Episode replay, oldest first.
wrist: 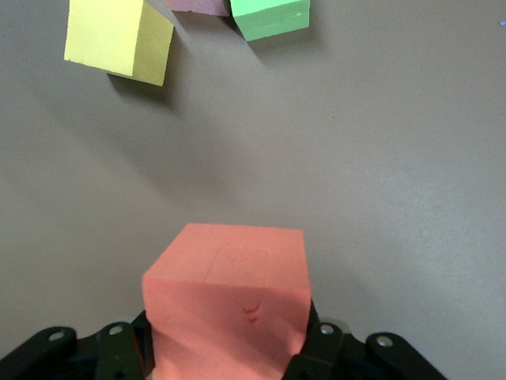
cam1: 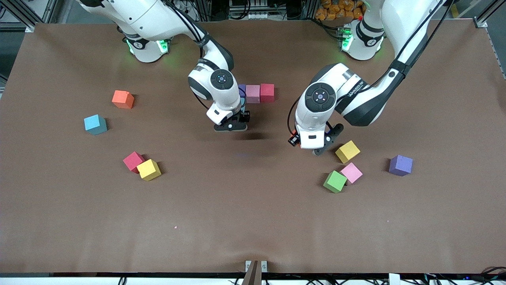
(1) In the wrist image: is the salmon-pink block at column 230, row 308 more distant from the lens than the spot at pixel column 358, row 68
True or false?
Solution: False
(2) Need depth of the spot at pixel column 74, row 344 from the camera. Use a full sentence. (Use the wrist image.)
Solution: The depth at the spot at pixel column 74, row 344 is 10.4 centimetres.
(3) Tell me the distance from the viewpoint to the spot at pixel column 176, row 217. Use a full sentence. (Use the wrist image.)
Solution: The range from the camera to the spot at pixel column 176, row 217 is 33.9 centimetres.
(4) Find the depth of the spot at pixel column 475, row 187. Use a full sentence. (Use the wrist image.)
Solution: Looking through the camera, the spot at pixel column 475, row 187 is about 29.5 centimetres away.
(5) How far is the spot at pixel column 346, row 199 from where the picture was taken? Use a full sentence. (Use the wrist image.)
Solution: The estimated depth of the spot at pixel column 346, row 199 from the camera is 31.2 centimetres.
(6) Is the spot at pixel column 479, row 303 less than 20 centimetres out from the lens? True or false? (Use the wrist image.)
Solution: False
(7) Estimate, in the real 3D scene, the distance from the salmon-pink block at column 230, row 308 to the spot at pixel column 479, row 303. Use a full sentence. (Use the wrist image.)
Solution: The salmon-pink block at column 230, row 308 and the spot at pixel column 479, row 303 sit about 32.7 centimetres from each other.
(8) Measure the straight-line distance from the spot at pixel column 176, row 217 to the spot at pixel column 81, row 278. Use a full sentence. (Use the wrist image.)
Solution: The 3D distance between the spot at pixel column 176, row 217 and the spot at pixel column 81, row 278 comes to 15.1 centimetres.
